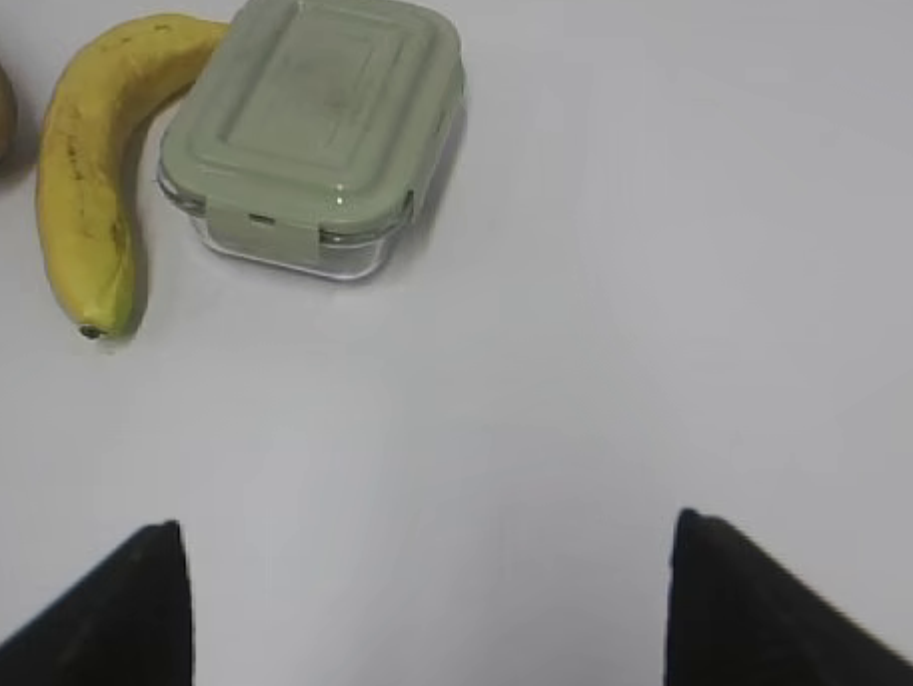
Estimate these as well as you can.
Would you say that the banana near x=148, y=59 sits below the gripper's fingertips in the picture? No.
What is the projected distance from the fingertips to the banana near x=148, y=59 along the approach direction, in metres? 0.386 m along the approach axis.
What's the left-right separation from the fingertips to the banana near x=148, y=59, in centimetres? Something like 12.4 cm to the left.
